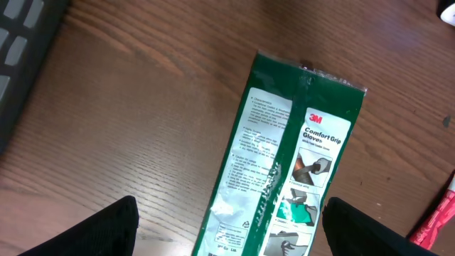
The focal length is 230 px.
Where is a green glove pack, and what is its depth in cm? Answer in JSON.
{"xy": [299, 109], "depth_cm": 26.3}
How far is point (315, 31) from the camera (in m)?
0.276
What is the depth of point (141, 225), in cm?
26.6
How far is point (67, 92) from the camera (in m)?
0.250
